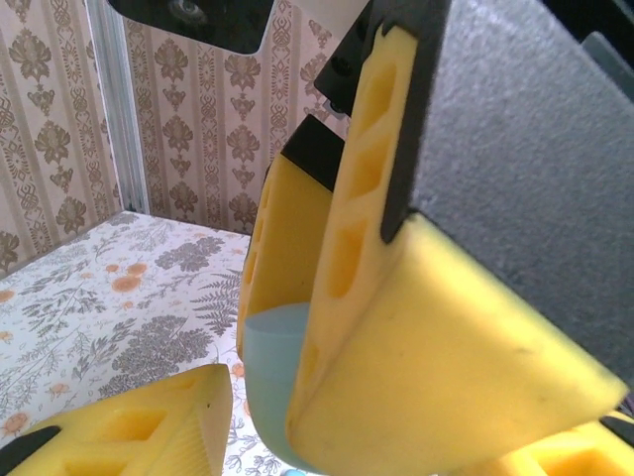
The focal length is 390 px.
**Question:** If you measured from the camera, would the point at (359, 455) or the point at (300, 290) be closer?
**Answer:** The point at (359, 455).

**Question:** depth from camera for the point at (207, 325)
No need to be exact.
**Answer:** About 52cm.

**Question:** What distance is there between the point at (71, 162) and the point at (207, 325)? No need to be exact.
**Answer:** About 43cm.

